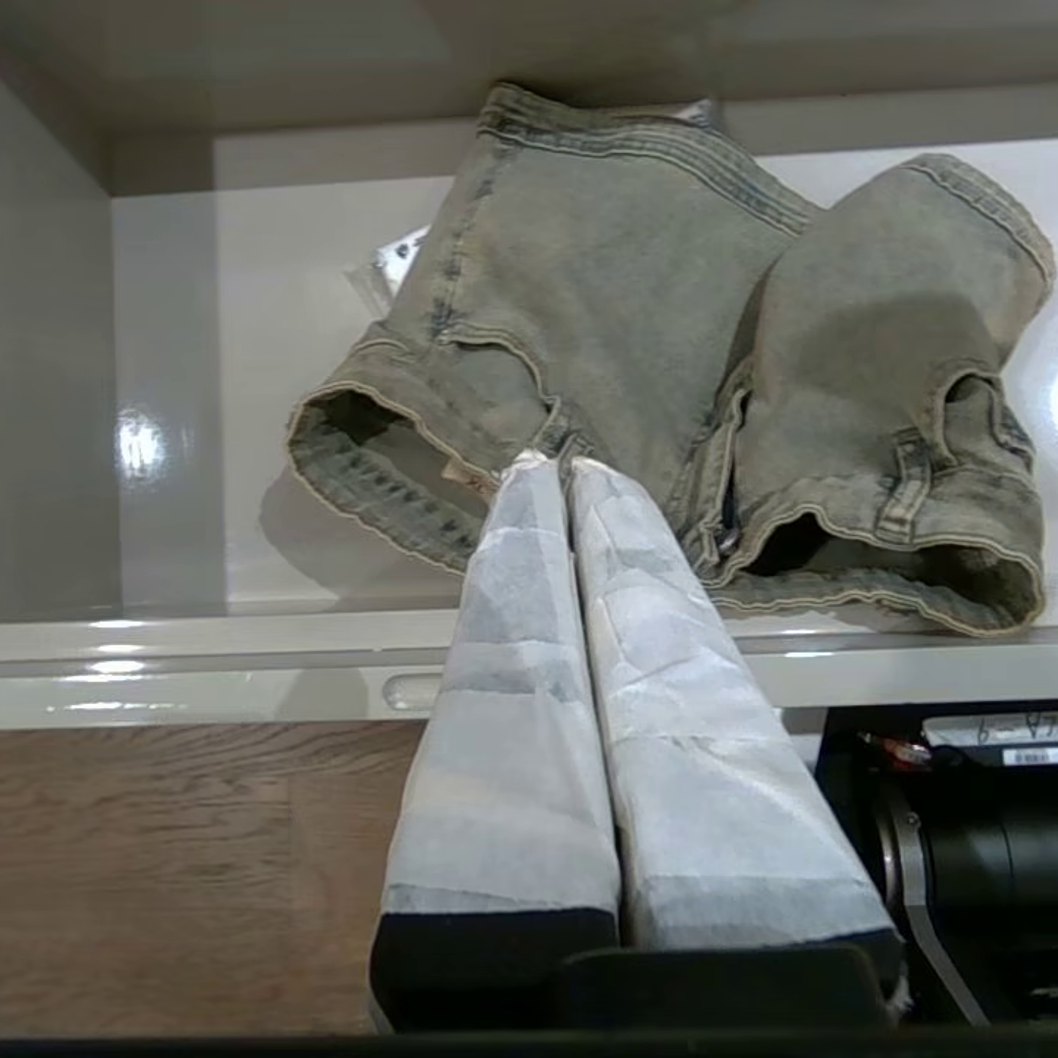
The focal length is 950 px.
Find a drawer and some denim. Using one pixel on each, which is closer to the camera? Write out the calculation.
Drawer: at (21, 366), depth: about 41.1 cm
Denim: at (653, 340), depth: about 45.4 cm
Depths: 41.1 < 45.4
Answer: drawer
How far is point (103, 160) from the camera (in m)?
0.51
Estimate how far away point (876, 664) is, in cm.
29.8
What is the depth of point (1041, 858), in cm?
64.5
